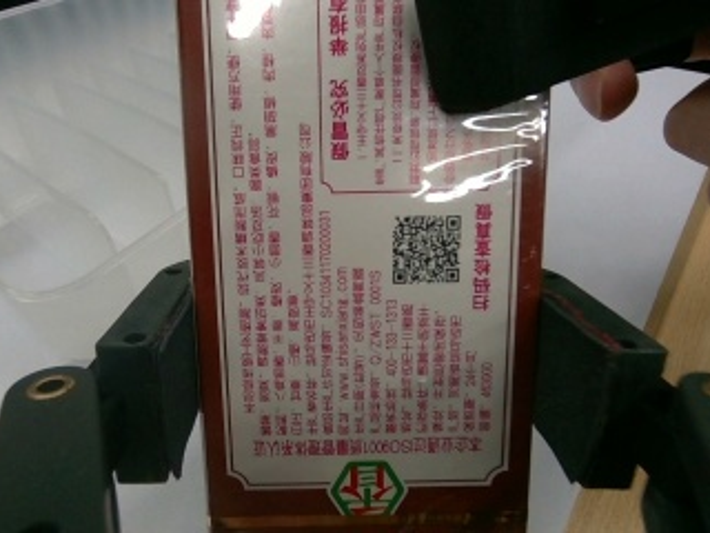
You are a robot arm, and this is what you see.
Input: Given pixel <624, 418> and pixel <23, 94>, return the one closer to the camera.
Output: pixel <624, 418>
Input: Give the depth of pixel <302, 467> relative to the camera.
Output: 0.081 m
Input: Calculate the distance from pixel <453, 507> to pixel <624, 418>.
Output: 0.032 m
Input: Who's closer to the camera, pixel <338, 385> or pixel <67, 29>?
Output: pixel <338, 385>
Input: Between pixel <67, 29> and pixel <23, 94>, what's the distance?
Output: 0.042 m
Input: what depth is pixel <546, 345> at
Output: 0.081 m
Input: How far is pixel <453, 507> from where the picture was taken?
Output: 0.084 m
